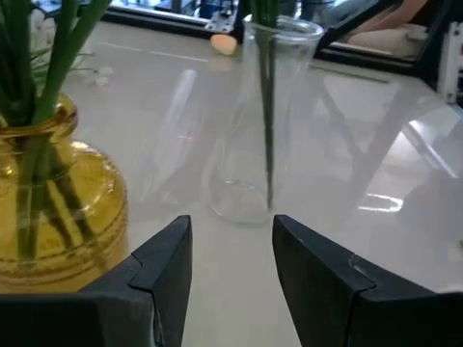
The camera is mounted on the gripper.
How far apart sideways are the gripper tips and the yellow vase at x=40, y=222, and in what direction? Report lengths in mm. Answer in a sentence. Answer: I need to move sideways to line up with the yellow vase at x=40, y=222, and the move is 67 millimetres left.
